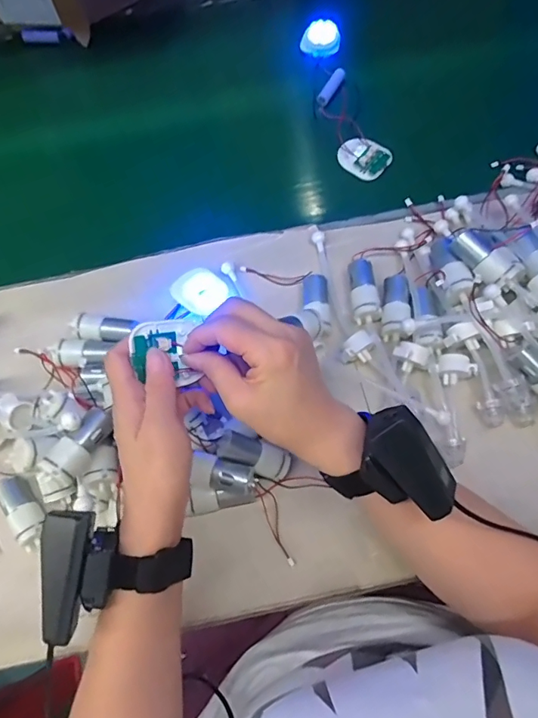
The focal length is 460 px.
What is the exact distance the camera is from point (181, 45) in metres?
0.68

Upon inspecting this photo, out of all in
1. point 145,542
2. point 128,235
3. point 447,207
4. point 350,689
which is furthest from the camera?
point 128,235

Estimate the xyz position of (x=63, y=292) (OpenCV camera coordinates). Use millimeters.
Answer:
(-214, -69, 477)

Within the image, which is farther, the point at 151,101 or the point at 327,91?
the point at 151,101

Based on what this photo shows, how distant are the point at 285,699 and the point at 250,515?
156mm

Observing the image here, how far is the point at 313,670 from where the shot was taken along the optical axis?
31.8 centimetres

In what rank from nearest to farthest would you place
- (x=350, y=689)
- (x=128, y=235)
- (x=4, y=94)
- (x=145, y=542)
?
(x=350, y=689), (x=145, y=542), (x=4, y=94), (x=128, y=235)

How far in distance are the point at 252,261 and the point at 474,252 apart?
8.18 inches

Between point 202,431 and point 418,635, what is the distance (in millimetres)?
243

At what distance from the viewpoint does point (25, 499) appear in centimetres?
39.1

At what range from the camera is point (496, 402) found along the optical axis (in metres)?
0.40

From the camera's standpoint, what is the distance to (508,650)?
0.776 ft

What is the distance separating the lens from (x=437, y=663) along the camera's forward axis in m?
0.23

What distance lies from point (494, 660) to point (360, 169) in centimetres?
46.4

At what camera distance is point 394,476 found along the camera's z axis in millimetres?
280

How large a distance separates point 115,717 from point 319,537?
0.600 feet

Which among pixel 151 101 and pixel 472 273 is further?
pixel 151 101

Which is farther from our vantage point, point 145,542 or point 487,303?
point 487,303

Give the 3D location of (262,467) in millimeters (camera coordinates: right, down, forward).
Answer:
(-5, 90, 379)

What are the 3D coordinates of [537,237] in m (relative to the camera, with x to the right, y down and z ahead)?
(0.246, -0.111, 0.419)

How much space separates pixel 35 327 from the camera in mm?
478

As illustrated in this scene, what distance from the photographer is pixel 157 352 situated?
1.007ft

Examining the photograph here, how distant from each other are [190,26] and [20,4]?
220 mm
